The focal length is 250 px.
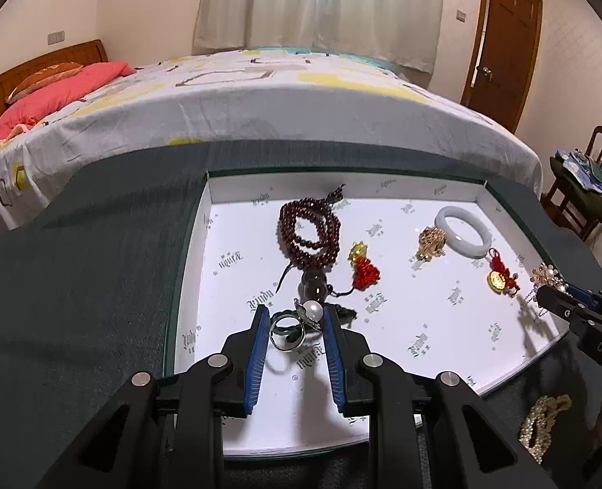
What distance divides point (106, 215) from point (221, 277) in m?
0.17

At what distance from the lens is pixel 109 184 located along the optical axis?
0.27 m

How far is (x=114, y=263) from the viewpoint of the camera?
0.568 ft

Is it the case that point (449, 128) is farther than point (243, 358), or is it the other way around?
point (449, 128)

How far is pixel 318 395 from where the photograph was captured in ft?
0.40

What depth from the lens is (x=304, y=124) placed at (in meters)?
0.38

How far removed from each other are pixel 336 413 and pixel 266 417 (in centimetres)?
3.7

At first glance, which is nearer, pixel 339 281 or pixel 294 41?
pixel 339 281

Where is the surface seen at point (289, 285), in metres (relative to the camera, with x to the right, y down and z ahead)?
(-0.008, 0.027, 0.171)

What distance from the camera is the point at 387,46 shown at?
1.23m

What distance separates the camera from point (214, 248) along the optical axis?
18.9 cm

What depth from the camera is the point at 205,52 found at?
49.52 inches

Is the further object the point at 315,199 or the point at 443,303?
the point at 315,199

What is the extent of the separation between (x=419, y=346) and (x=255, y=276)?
4.78 inches

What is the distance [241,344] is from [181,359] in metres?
0.05

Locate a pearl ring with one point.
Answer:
(292, 330)

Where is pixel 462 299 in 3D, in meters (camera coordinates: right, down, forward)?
(0.129, 0.043, 0.170)

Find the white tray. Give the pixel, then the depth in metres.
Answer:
[197, 248], 0.170 metres

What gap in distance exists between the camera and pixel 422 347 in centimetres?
14.2
